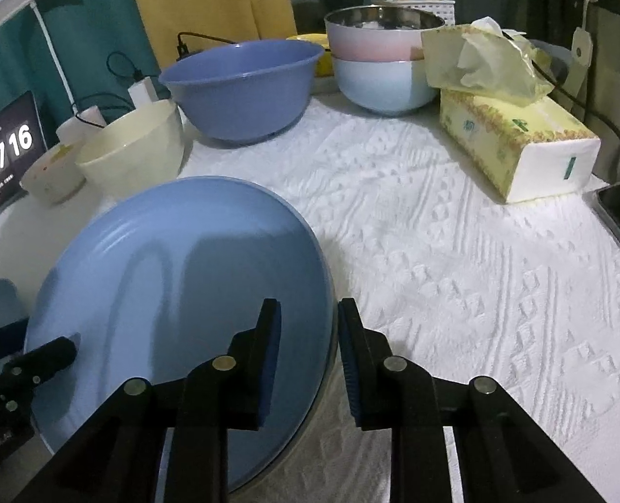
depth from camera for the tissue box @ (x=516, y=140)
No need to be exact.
14 centimeters.
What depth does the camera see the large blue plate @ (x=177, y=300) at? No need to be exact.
16 centimeters.
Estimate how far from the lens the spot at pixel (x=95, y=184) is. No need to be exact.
22 centimeters.
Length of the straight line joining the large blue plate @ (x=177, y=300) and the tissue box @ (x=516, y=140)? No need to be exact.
22 centimeters.
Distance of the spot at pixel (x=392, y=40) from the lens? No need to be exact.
19 centimeters.
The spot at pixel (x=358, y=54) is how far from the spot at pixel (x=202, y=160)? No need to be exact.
18 centimeters.
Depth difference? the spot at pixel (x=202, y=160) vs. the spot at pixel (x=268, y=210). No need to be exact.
11 centimeters.
